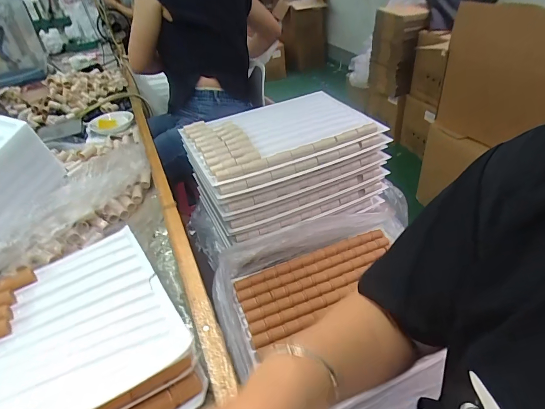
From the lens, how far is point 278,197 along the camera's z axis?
0.77 m

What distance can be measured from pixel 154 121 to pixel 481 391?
121.6 centimetres

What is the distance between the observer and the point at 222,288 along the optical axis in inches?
27.16

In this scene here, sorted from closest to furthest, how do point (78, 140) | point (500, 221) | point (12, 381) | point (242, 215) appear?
point (500, 221) → point (12, 381) → point (242, 215) → point (78, 140)

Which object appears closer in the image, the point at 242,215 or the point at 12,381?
the point at 12,381

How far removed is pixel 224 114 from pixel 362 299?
89.2 cm

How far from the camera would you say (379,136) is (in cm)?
81.9

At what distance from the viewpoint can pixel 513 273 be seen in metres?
0.19

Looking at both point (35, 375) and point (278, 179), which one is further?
point (278, 179)

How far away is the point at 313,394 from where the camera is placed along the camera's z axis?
0.24 meters

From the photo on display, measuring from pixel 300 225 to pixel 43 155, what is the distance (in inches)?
21.19

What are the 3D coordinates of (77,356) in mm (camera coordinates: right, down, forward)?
(-217, 169, 374)

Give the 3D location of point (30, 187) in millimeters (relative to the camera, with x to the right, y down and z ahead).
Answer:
(-419, -29, 579)

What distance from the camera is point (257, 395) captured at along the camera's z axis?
0.722 feet

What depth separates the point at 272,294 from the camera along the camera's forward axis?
2.471 feet

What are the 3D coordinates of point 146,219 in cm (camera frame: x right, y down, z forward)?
(-26.1, 3.1, 69.1)

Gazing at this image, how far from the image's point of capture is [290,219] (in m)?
0.83

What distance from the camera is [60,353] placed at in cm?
37.8

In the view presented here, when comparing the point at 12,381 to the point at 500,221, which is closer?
the point at 500,221

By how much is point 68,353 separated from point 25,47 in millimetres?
845

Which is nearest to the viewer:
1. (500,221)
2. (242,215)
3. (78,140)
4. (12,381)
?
(500,221)

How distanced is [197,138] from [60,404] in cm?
62.6

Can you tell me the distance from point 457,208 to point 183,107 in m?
1.03
